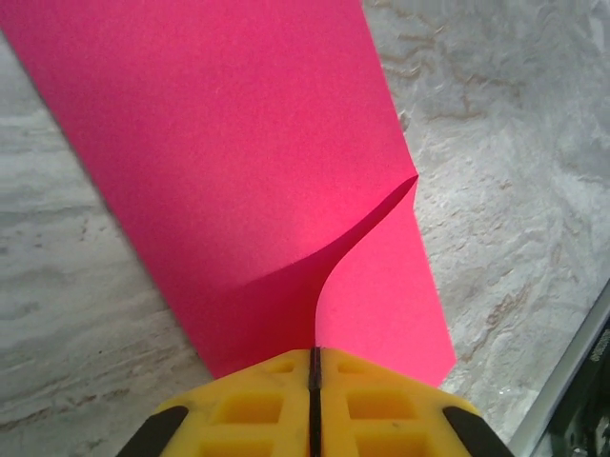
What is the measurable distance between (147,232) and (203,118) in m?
0.031

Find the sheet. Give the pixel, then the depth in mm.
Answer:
(239,143), 98 mm

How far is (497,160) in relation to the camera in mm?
185

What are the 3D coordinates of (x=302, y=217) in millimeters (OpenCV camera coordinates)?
(-2, -3, 112)

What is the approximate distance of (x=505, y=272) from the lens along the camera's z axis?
20.0cm

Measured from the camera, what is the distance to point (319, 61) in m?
0.113

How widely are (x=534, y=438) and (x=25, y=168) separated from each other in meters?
0.307

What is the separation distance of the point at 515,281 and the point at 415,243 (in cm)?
9.8

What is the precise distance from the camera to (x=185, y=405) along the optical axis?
63mm

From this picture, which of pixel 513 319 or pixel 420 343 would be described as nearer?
pixel 420 343

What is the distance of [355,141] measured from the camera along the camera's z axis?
12.4 cm

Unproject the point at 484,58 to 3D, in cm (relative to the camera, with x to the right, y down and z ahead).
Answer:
(8.1, -7.9, 17.2)

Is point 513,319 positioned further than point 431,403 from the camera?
Yes

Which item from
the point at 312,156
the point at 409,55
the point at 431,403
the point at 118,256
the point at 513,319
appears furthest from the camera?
the point at 513,319

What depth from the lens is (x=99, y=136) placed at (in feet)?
0.257

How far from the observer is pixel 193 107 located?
9.0 cm

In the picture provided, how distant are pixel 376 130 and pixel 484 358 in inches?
5.39

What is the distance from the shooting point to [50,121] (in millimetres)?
74
